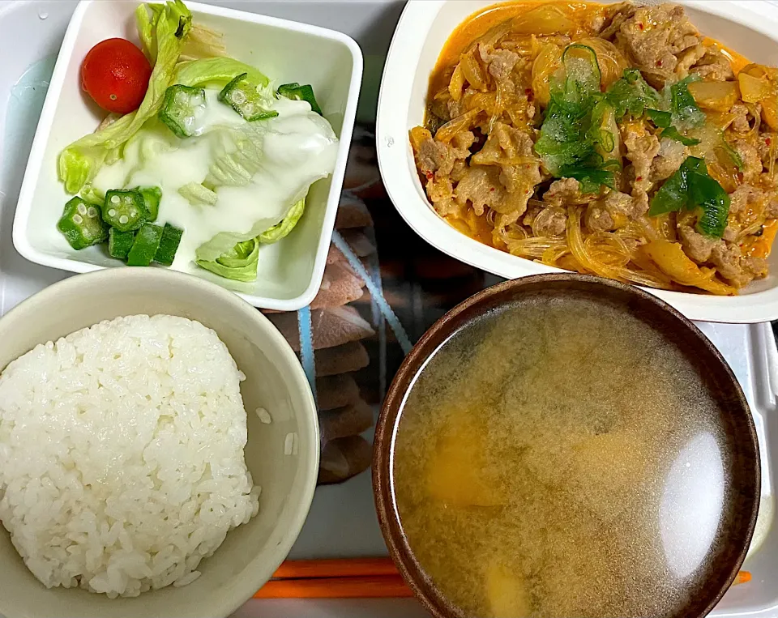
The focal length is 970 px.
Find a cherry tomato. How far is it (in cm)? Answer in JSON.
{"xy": [116, 75], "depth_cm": 29.3}
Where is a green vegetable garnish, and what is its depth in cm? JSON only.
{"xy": [579, 124], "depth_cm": 30.9}
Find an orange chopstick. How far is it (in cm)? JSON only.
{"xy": [347, 581], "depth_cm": 31.4}
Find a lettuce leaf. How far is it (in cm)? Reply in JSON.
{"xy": [245, 246], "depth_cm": 30.5}
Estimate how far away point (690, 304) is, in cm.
30.3
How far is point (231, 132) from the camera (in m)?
0.294
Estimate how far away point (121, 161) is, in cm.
30.4
